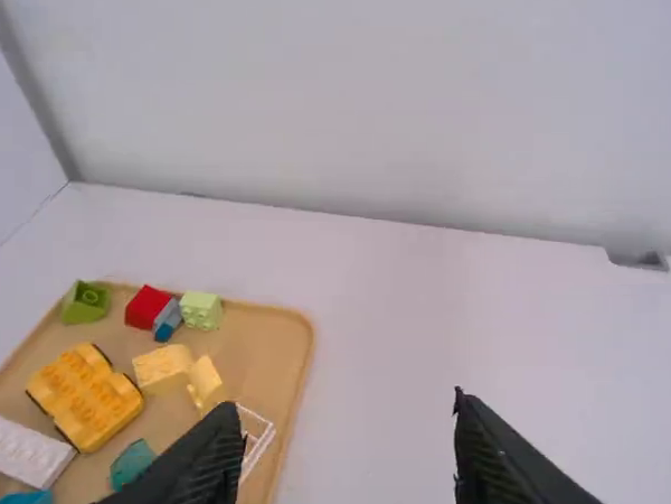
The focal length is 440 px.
Q: Tell me the distance from the camera to the spot at x=654, y=184.
[1] 85 inches [2] 40 inches [3] 19 inches
A: 3
Q: Tell me the distance from the camera to the spot at x=276, y=350.
[1] 16 inches [2] 9 inches [3] 5 inches
A: 1
Q: Tell me the distance from the camera to the spot at x=45, y=19.
[1] 10 inches [2] 14 inches [3] 20 inches [4] 28 inches
A: 3
Q: Tell me the distance from the camera to the spot at x=334, y=16.
[1] 9 inches [2] 4 inches [3] 35 inches [4] 17 inches
A: 4
Q: Tell me the distance from the camera to the spot at x=56, y=239.
[1] 44 inches [2] 21 inches [3] 93 inches
A: 2
Q: Tell me the distance from the camera to the spot at x=510, y=355.
[1] 16 inches [2] 4 inches [3] 8 inches
A: 1
Q: depth from camera for the spot at x=465, y=290
[1] 19 inches [2] 4 inches [3] 9 inches
A: 1
Q: Give the 3D distance separating the spot at x=510, y=355 and the spot at x=465, y=290.
[1] 2 inches [2] 1 inch [3] 3 inches
A: 3
